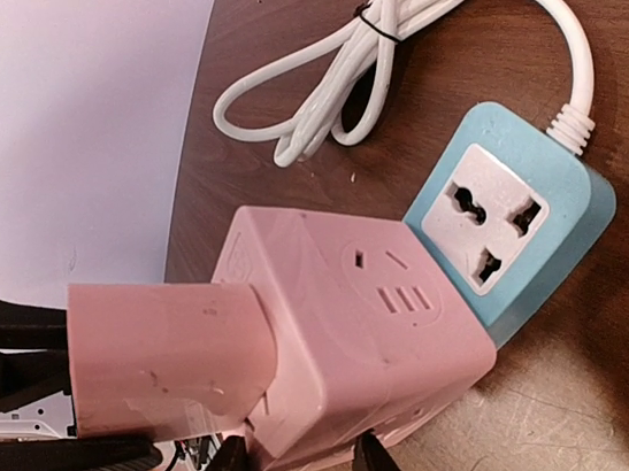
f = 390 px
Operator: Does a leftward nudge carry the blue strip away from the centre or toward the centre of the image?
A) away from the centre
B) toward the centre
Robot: B)
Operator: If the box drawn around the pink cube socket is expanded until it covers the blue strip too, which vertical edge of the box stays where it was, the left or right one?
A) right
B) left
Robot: B)
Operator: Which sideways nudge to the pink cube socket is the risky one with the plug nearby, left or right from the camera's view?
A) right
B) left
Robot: B)
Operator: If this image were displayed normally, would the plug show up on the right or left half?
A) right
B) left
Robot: B)
